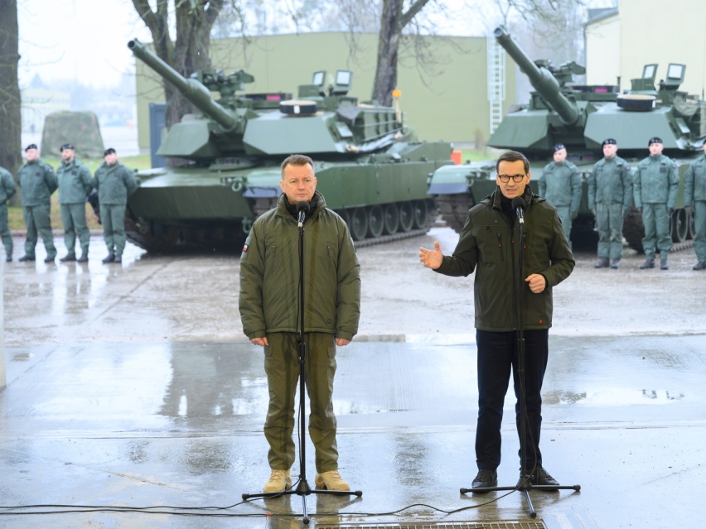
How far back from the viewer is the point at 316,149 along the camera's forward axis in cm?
1913

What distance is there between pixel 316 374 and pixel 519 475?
1.17m

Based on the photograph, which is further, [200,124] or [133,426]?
[200,124]

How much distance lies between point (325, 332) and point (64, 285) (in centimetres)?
958

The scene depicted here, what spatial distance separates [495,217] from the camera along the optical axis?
5.63 meters

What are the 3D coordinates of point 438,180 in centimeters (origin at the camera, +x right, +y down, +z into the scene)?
(137, -133, 1791)

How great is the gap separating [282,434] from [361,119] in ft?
50.0

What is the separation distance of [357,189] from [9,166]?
1138cm

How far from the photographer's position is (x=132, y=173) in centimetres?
1774

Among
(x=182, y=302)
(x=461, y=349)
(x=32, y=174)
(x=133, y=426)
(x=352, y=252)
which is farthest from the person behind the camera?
(x=32, y=174)

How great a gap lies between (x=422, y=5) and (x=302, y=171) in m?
23.5

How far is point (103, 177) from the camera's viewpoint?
1736cm

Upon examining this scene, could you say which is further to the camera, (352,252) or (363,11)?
(363,11)

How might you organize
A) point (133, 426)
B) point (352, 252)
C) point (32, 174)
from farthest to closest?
point (32, 174)
point (133, 426)
point (352, 252)

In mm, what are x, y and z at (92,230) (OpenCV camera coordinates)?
(-5393, -703, 23358)

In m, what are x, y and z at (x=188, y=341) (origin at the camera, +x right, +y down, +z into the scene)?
(-1.45, 0.68, 9.97)

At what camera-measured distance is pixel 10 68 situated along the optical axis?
26.9 m

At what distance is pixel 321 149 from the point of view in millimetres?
19132

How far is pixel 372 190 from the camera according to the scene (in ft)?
64.6

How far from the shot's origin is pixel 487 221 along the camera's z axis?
18.5 feet

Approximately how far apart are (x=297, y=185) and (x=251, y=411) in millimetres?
2329

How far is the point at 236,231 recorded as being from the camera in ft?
66.9
